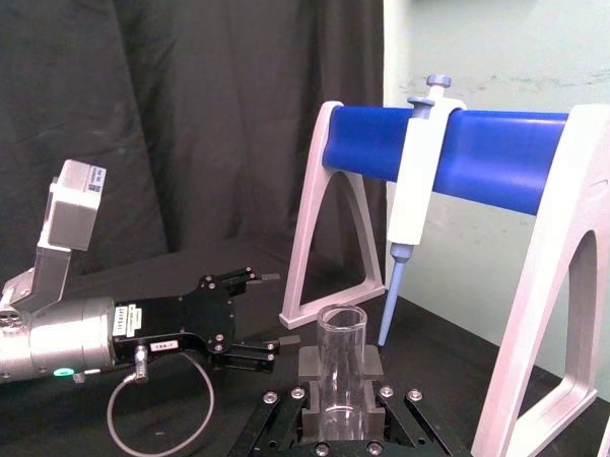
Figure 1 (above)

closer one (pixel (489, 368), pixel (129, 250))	pixel (489, 368)
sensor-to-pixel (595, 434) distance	14 in
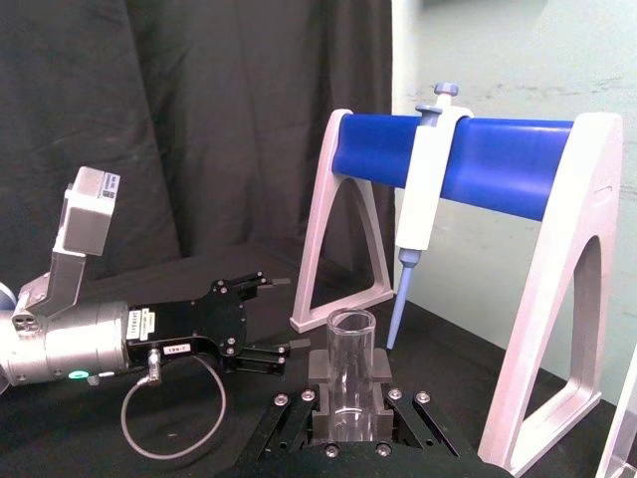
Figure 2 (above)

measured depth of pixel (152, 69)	25 in
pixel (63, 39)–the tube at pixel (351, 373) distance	26 in
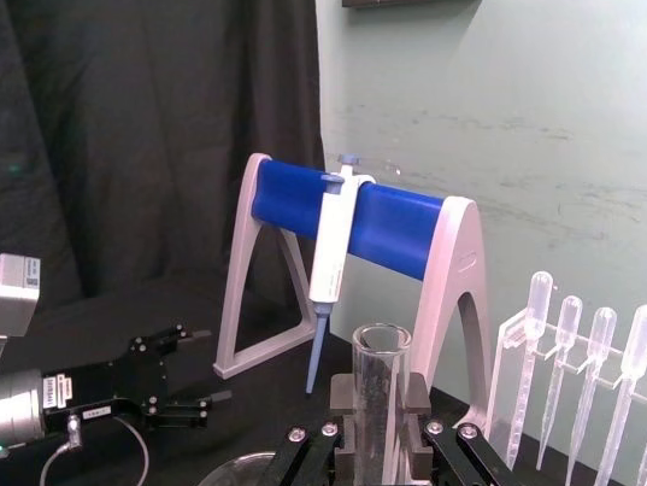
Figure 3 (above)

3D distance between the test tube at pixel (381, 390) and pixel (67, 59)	30 in
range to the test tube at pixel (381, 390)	6 in
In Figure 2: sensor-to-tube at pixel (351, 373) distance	6 in
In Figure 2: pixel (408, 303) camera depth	23 in
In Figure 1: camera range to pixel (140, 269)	28 in
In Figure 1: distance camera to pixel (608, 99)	22 in
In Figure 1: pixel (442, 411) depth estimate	15 in
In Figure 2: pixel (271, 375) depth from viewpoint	18 in
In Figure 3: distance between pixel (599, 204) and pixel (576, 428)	17 in
